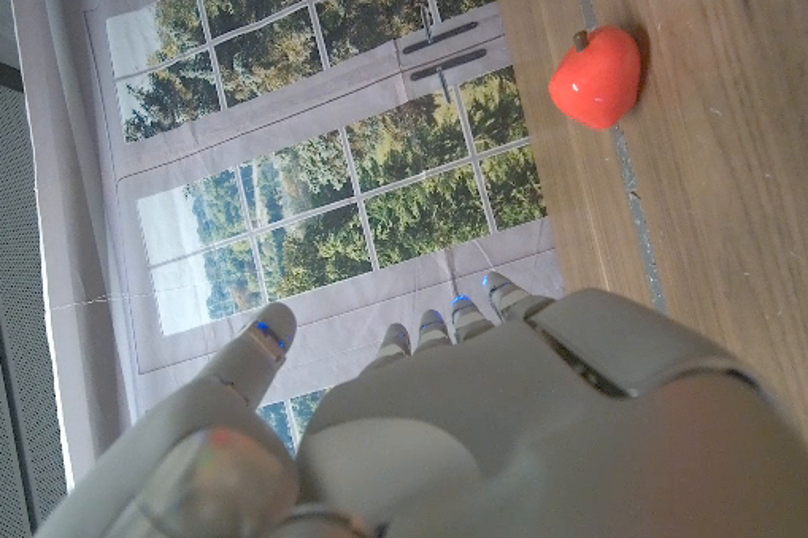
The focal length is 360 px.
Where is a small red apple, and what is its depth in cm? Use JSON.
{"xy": [599, 75], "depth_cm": 23.9}
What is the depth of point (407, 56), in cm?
58.4
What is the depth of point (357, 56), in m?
0.597
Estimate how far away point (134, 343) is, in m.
0.621
